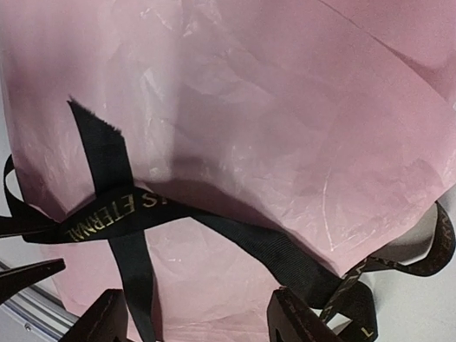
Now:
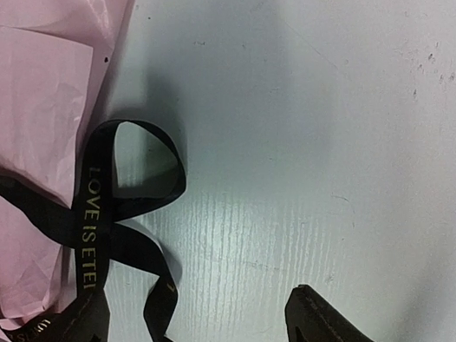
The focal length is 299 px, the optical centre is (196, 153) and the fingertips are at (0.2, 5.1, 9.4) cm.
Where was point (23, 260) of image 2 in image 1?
[234, 306]
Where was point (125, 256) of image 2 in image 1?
[343, 304]
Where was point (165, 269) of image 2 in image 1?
[371, 316]
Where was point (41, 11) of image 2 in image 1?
[426, 39]
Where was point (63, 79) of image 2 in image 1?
[428, 157]
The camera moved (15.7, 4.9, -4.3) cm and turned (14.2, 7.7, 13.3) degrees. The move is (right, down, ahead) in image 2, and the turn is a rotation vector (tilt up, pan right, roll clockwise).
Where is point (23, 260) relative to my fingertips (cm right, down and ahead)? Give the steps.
Same point in image 1: (234, 306)
Lens distortion: too large to triangulate
Depth ≈ 18.6 cm
Right of the camera ≈ -12.8 cm
Down from the camera ≈ 7.9 cm
Offset = (right, down, depth) - fingertips = (-12.8, 7.9, 18.6) - (0.2, 5.1, 9.4) = (-13.0, 2.8, 9.2) cm
Between the fingers? no
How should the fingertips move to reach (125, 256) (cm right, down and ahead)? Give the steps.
Same point in image 1: (343, 304)
Lens distortion: too large to triangulate
Depth ≈ 20.0 cm
Right of the camera ≈ -5.1 cm
Down from the camera ≈ 7.3 cm
Offset = (right, down, depth) - fingertips = (-5.1, 7.3, 20.0) - (0.2, 5.1, 9.4) = (-5.3, 2.2, 10.6) cm
Between the fingers? no
